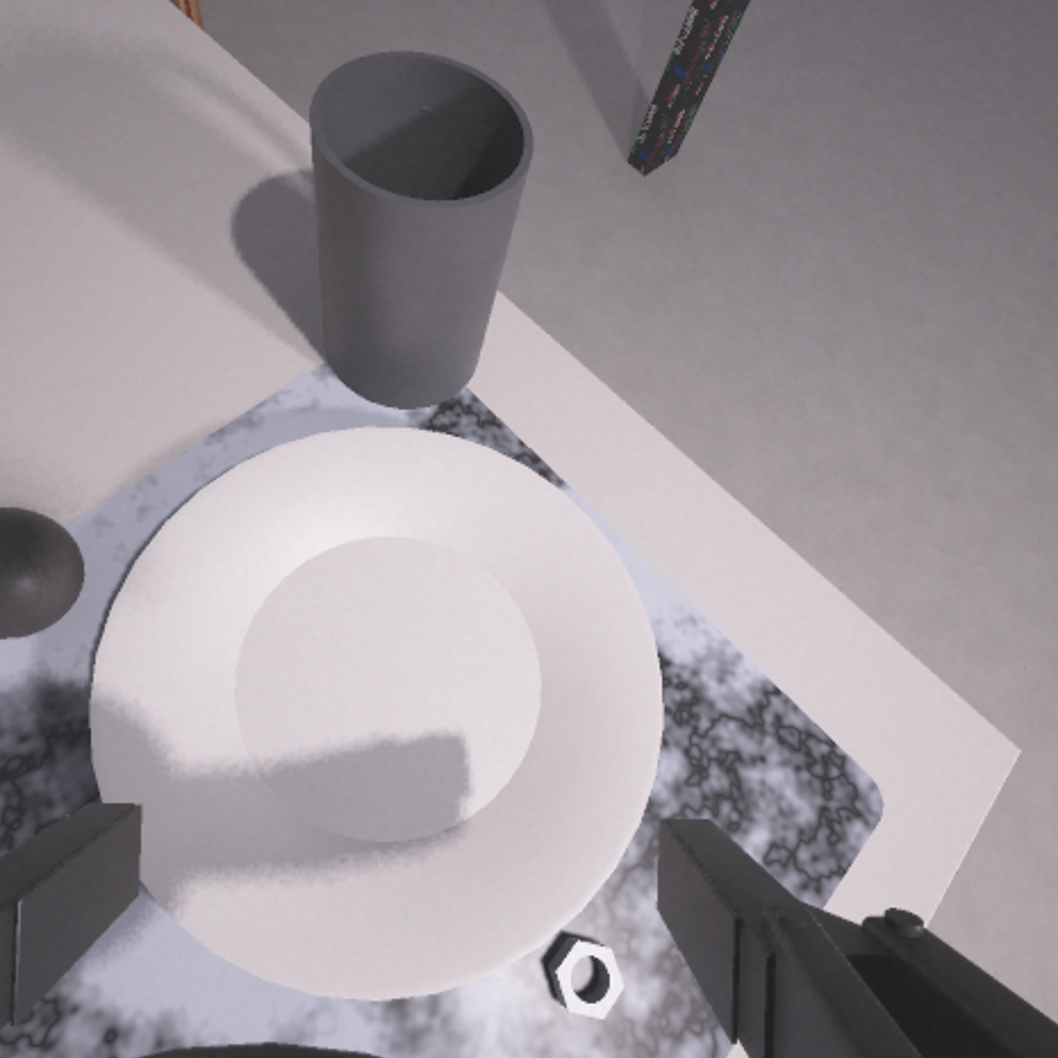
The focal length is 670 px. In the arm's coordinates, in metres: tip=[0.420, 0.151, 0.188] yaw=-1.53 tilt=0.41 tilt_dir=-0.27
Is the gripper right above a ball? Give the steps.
Ball: pixel (5, 572)
Going straight down, the gripper lands at: (382, 844)
Error right in the picture ≈ -0.119 m
Error up in the picture ≈ 0.073 m
Picture right, in the arm's axes = (cos(yaw), sin(yaw)) = (cos(-1.53), sin(-1.53)) = (0.041, -0.999)
Picture up, in the arm's axes = (-sin(yaw), cos(yaw)) = (0.999, 0.041)
Move = error right * picture right + error up * picture up = -0.119 * (0.041, -0.999) + 0.073 * (0.999, 0.041) = (0.068, 0.122) m
Target = tip + move = (0.420, 0.151) + (0.068, 0.122) = (0.488, 0.273) m
Length of the move = sqrt(0.068^2 + 0.122^2) = 0.140 m
Lined up (within 0.02 m)? 0.140 >= 0.02, so no
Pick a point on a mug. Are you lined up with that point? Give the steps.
Mug: pixel (401, 249)
Going straight down, the gripper lands at: (382, 844)
Error right in the picture ≈ -0.010 m (measured in the arm's xy plane; from this camera angle, the point appears right of the landing spot)
Error up in the picture ≈ 0.173 m
Picture right, in the arm's axes = (cos(yaw), sin(yaw)) = (cos(-1.53), sin(-1.53)) = (0.041, -0.999)
Picture up, in the arm's axes = (-sin(yaw), cos(yaw)) = (0.999, 0.041)
Move = error right * picture right + error up * picture up = -0.010 * (0.041, -0.999) + 0.173 * (0.999, 0.041) = (0.172, 0.017) m
Target = tip + move = (0.420, 0.151) + (0.172, 0.017) = (0.592, 0.168) m
Length of the move = sqrt(0.172^2 + 0.017^2) = 0.173 m
Lined up (within 0.02 m)? 0.173 >= 0.02, so no
